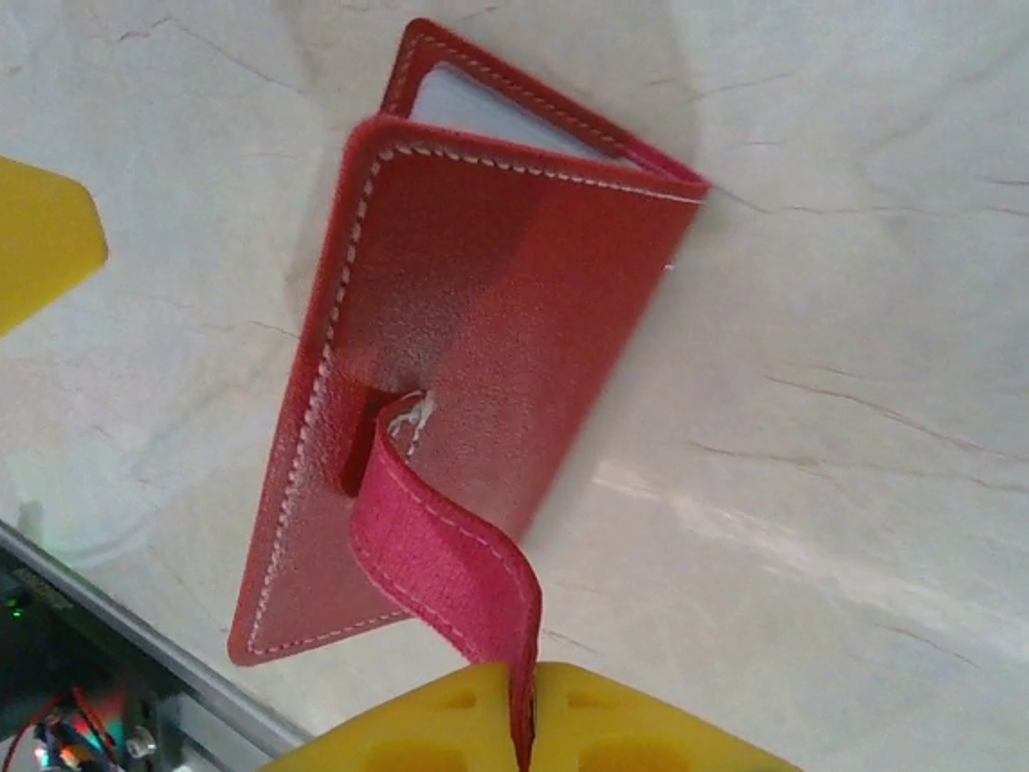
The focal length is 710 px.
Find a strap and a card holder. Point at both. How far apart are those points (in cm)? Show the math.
Strap: pixel (435, 558), depth ≈ 10.0 cm
Card holder: pixel (507, 229), depth ≈ 10.4 cm
Difference across the image ≈ 4.9 cm
Depth difference = 10.4 - 10.0 = 0.4 cm
Distance = √(difference across the image² + depth difference²) = √(4.9² + 0.4²) = 4.9 cm
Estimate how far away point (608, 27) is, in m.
0.14
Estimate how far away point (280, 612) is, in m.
0.13
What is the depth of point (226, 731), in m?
0.30
